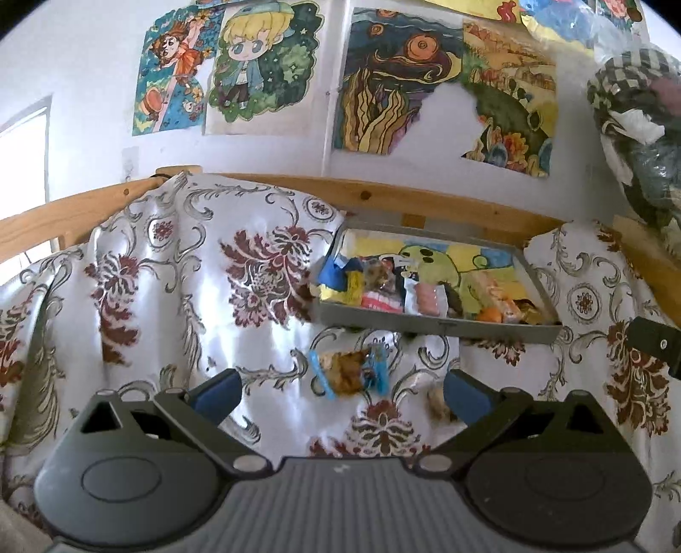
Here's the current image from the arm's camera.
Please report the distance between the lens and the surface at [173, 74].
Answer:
57.3 cm
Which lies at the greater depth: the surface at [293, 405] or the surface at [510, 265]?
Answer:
the surface at [510, 265]
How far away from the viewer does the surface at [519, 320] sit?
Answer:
39.1 cm
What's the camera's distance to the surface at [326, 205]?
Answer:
57.7 cm
